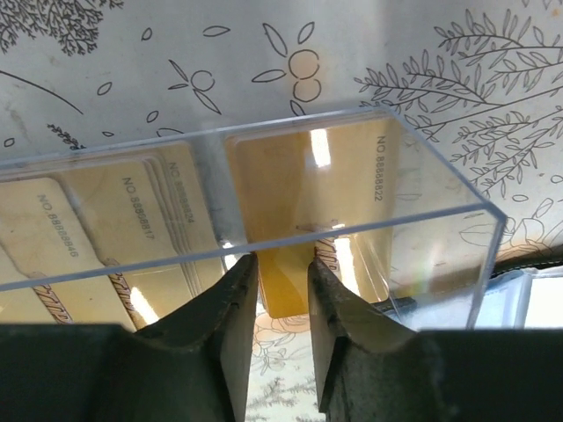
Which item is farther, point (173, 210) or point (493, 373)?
point (173, 210)

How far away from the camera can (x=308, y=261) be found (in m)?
0.149

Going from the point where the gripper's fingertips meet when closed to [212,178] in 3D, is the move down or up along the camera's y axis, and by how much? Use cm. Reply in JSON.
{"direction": "up", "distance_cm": 3.1}

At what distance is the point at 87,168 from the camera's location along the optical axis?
115mm

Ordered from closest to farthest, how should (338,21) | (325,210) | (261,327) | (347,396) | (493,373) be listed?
(493,373)
(347,396)
(338,21)
(325,210)
(261,327)

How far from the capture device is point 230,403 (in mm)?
90

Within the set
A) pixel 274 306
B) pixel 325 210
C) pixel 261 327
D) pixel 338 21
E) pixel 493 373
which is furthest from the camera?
pixel 261 327

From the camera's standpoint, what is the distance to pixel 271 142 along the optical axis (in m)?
0.125

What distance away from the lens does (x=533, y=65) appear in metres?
0.123

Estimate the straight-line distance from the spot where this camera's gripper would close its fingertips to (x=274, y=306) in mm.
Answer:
24

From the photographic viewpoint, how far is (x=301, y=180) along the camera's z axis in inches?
5.14

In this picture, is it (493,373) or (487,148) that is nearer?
(493,373)

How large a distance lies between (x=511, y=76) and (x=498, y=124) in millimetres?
17

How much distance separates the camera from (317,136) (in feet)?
0.412

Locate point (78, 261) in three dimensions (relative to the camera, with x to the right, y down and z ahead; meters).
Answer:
(-0.070, 0.017, 0.130)

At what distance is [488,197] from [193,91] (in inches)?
4.82

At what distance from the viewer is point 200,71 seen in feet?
0.375

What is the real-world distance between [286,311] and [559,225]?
5.07 inches

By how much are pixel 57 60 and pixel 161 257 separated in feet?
0.226

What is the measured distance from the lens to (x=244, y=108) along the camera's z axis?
0.401ft

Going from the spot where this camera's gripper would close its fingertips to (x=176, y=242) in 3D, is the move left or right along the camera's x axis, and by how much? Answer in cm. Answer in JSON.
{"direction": "left", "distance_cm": 3.7}

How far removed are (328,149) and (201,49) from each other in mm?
50

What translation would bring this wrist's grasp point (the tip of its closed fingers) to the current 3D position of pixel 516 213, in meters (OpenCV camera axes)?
(0.102, -0.019, 0.011)

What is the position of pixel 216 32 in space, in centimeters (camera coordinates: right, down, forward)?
(-1.8, -5.1, 10.9)

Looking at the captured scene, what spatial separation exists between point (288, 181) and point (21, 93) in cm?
8.5

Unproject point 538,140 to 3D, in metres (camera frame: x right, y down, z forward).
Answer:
(0.097, -0.027, 0.141)
